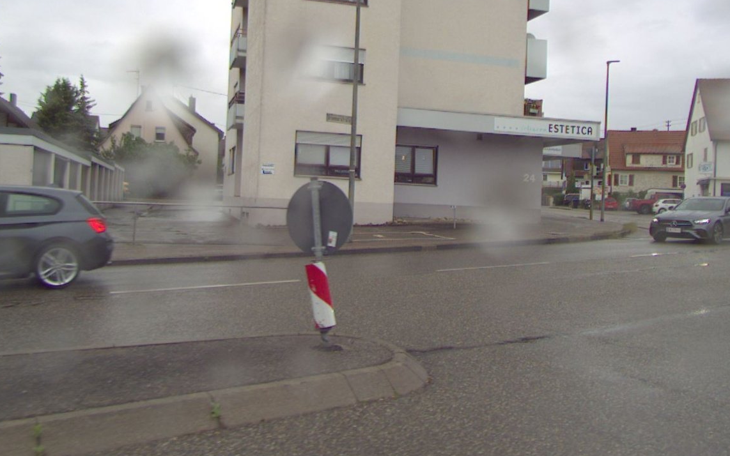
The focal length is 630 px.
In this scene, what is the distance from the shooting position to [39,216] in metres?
8.43

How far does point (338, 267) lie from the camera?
5.06m

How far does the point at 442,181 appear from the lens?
2568cm

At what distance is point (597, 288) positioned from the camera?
9556mm

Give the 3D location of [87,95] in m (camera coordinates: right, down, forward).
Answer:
(-25.60, -11.71, 55.59)

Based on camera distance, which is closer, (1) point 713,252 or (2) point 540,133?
(1) point 713,252

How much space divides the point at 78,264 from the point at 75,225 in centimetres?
54

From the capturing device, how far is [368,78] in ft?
74.4

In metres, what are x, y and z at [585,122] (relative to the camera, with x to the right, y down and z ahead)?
(8.77, -4.10, 25.79)

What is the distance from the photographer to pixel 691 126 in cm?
6455

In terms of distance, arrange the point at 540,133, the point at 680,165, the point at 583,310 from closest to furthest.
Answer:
the point at 583,310
the point at 540,133
the point at 680,165

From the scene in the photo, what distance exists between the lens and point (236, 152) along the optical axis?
94.2 ft

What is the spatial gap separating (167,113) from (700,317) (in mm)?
55450

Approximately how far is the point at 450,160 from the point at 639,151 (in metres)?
64.9

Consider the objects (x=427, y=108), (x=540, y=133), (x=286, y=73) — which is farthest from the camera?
(x=540, y=133)

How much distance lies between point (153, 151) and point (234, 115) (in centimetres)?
3065

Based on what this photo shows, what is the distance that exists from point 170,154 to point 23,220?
5117cm

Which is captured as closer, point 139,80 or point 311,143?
point 311,143

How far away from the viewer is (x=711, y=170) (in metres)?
59.4

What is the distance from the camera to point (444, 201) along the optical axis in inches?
1012

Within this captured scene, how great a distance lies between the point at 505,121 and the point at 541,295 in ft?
55.1

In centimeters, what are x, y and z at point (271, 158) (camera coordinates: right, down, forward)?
(-327, -236, 2175)

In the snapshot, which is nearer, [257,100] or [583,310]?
[583,310]
